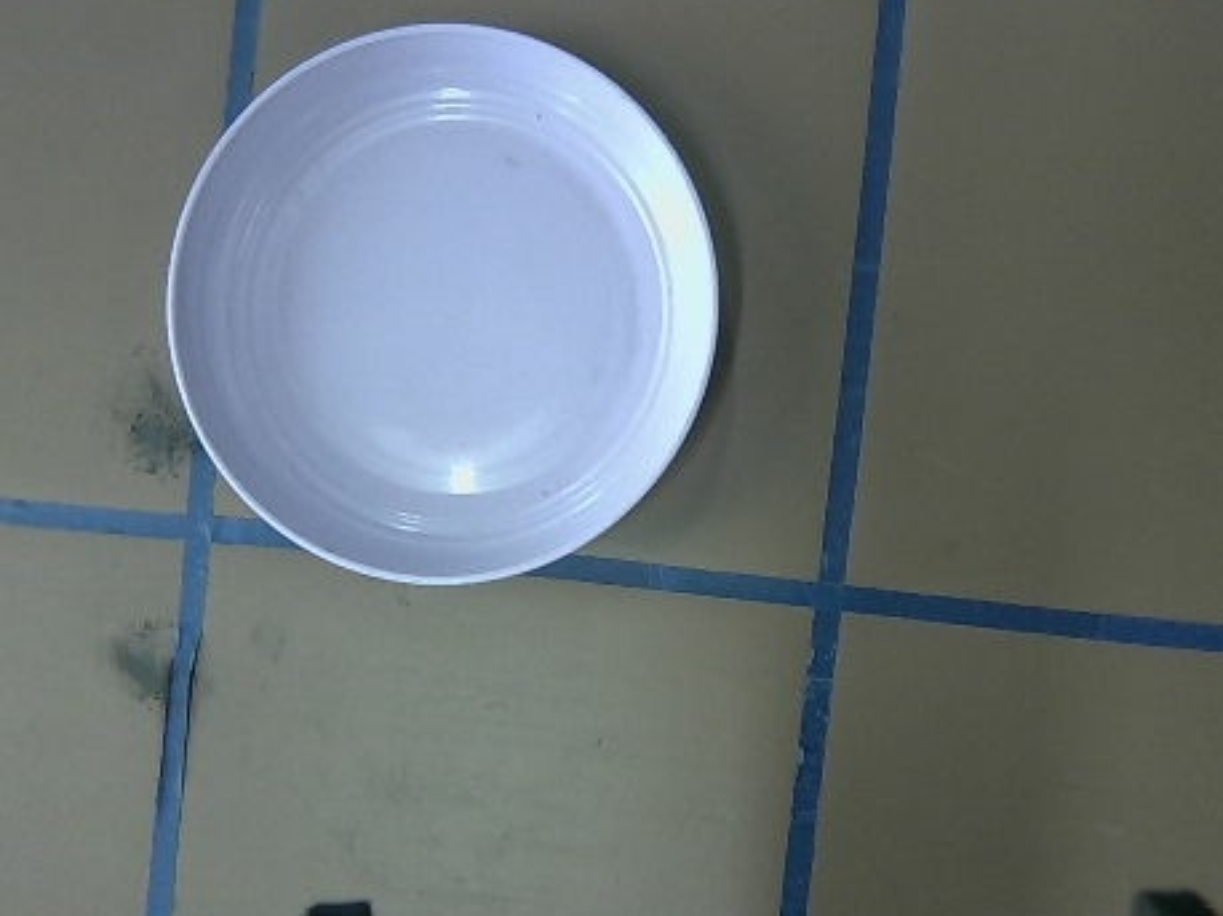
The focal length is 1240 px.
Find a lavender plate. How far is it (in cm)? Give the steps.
Location: (441, 303)
Edges: (443, 25), (443, 583)
Span in the image = 583 - 25 = 558 px
Physical span ~ 19.7 cm
Depth = focal length * physical span / span in the image = 1240 * 19.7 / 558 = 43.8 cm
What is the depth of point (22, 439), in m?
0.475
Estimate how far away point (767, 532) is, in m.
0.454
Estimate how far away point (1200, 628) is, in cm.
44.4
